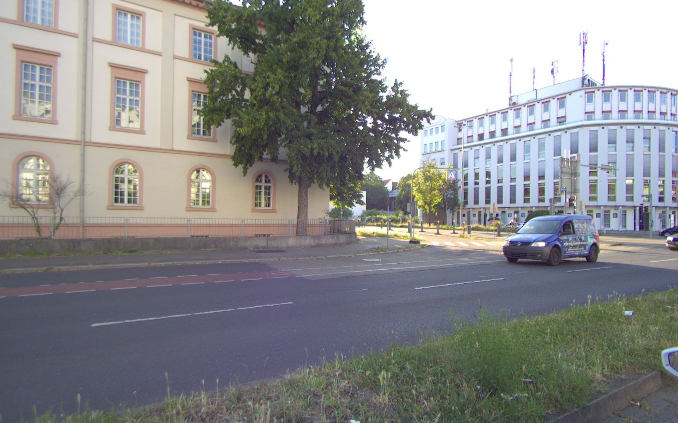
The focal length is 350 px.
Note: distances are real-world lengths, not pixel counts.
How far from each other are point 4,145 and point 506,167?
214ft

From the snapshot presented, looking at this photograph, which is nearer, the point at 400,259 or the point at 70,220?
the point at 400,259

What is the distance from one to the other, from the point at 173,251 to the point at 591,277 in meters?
14.2

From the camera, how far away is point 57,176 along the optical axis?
16.1 meters

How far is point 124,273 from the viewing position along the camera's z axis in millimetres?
9249

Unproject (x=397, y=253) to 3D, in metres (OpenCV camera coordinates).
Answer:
(2.64, 1.79, 16.49)

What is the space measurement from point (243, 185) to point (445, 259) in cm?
1244

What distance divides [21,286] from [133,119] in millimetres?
12677

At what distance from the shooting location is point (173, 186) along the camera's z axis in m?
18.5

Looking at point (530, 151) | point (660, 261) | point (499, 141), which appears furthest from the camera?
point (499, 141)

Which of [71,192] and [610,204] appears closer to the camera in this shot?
[71,192]

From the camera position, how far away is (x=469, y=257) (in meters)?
13.8

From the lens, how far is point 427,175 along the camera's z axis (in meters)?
52.3

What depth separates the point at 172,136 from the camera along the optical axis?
1859 cm

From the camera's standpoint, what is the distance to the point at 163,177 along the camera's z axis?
60.1 ft

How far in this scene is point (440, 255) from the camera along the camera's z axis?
50.5 feet

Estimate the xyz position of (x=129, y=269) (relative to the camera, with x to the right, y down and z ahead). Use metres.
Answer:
(-6.14, 1.56, 10.07)

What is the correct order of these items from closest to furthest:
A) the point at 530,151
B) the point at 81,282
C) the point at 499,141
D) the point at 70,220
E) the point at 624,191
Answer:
the point at 81,282
the point at 70,220
the point at 624,191
the point at 530,151
the point at 499,141

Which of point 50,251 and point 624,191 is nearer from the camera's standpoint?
point 50,251

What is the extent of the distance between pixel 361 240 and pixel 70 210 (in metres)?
15.3

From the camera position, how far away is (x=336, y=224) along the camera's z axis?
2000 cm

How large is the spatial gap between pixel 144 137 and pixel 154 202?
329 centimetres

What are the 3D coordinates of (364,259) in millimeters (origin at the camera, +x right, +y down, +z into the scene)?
(891, 1694, 13580)
